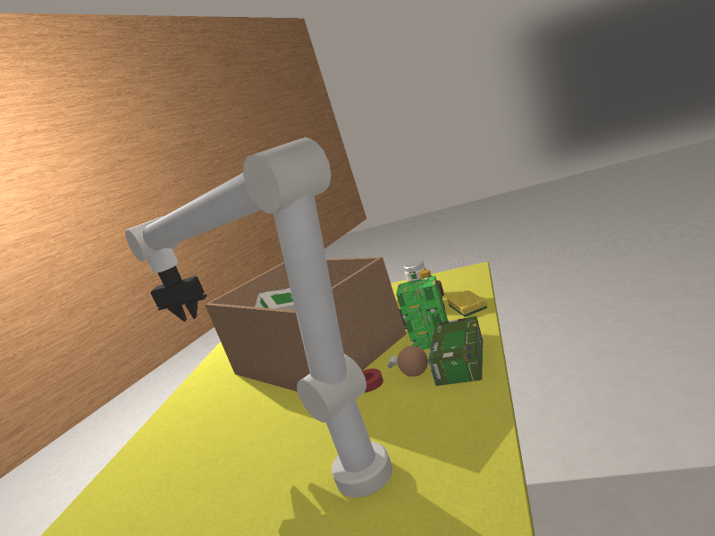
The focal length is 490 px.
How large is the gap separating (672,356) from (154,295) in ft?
6.381

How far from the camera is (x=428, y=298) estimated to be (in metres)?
1.142

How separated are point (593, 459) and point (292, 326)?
1.172 meters

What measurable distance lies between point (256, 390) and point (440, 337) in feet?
1.628

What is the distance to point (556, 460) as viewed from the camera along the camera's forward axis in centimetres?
166.1

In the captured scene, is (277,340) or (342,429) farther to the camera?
(277,340)

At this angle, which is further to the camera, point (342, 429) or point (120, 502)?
point (120, 502)

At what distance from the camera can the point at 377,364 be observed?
119.2cm

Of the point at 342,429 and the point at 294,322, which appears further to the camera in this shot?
the point at 294,322

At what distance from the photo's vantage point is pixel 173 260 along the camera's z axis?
43.06 inches

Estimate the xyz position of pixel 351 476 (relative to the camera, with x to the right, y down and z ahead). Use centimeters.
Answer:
(-0.9, 33.4, 79.2)

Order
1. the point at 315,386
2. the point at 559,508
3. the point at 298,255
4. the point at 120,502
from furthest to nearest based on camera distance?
1. the point at 559,508
2. the point at 120,502
3. the point at 315,386
4. the point at 298,255

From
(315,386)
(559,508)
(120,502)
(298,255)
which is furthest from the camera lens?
(559,508)

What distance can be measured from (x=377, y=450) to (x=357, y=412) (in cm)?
9.5

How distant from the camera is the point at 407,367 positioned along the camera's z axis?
3.461ft

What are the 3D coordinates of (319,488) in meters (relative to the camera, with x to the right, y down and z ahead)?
(-0.065, 0.375, 0.842)

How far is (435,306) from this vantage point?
1146 mm

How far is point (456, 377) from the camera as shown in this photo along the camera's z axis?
100.6 cm

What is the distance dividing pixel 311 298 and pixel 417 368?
45.4 cm

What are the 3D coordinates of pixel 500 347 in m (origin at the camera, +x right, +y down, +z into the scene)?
(0.315, 0.176, 1.087)

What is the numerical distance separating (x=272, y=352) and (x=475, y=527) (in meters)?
0.649

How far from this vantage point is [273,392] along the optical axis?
1.218 metres

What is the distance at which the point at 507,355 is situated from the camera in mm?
2365
